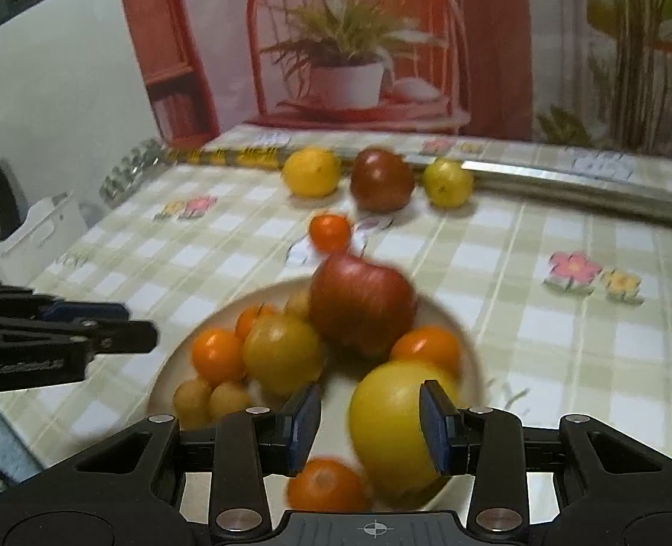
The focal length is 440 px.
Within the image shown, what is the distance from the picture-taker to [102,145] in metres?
1.348

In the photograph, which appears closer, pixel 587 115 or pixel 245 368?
pixel 245 368

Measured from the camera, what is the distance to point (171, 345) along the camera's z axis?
1.067 ft

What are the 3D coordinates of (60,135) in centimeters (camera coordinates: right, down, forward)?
(-98.1, -48.6, 129.1)

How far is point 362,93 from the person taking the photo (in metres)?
0.776

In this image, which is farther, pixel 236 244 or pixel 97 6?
pixel 97 6

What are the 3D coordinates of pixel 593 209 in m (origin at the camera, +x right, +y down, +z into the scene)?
(0.242, -0.062, 0.365)

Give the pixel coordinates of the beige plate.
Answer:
(465, 341)

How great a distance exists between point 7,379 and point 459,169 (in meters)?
0.372

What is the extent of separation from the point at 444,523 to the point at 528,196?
0.404 m

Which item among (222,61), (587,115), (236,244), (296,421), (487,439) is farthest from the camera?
(222,61)

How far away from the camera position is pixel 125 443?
0.078 metres

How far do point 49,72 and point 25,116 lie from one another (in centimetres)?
18.4

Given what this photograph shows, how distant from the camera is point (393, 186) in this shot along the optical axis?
0.389 m

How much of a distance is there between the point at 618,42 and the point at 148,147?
813 millimetres

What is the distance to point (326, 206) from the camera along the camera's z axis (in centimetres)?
45.4

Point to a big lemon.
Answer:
(400,427)

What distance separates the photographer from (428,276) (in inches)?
13.24

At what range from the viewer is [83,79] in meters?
1.215
